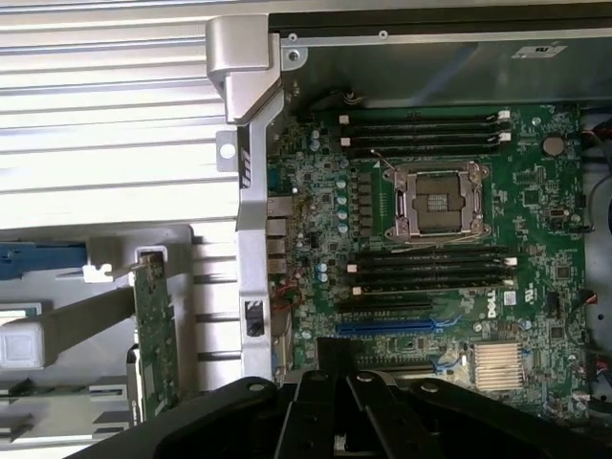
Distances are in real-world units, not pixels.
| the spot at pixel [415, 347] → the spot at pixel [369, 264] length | 9 cm. |
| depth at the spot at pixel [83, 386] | 37 cm. |
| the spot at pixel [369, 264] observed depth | 35 cm. |
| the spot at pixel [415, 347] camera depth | 36 cm. |
